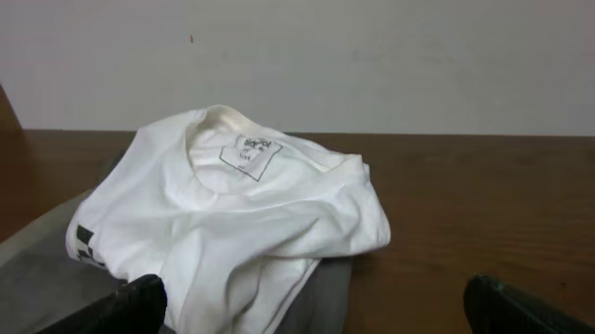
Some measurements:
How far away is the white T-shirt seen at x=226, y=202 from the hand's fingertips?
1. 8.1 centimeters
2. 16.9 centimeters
2
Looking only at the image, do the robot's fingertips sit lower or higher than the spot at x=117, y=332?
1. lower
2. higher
2
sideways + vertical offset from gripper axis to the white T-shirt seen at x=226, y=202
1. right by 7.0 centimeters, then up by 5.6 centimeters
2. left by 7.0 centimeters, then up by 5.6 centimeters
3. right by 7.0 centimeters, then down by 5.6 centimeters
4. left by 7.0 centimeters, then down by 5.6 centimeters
4
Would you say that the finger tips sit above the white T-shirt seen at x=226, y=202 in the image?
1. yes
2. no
2
